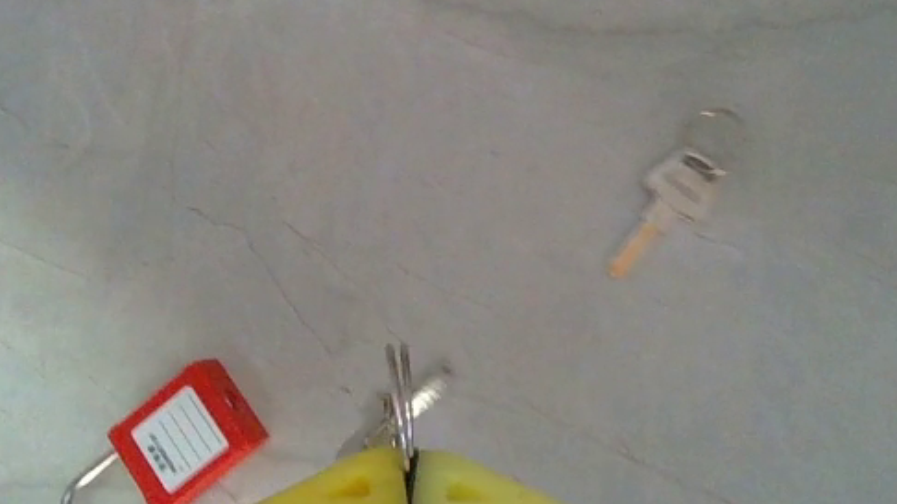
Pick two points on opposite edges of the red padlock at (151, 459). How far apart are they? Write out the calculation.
Actual span ≈ 3.9 cm
Edge pixels: (121, 421), (187, 503)
Span in pixels = √((187 - 121)² + (503 - 421)²) = 105 px
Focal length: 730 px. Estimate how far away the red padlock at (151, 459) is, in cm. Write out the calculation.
Depth = focal length · actual span / span in pixels = 730 · 3.9 / 105 = 27.1 cm
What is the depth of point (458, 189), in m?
0.273
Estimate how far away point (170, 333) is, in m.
0.291
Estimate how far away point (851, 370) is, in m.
0.237
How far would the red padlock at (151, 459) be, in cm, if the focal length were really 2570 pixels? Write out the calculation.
Depth = focal length · actual span / span in pixels = 2570 · 3.9 / 105 = 95.5 cm
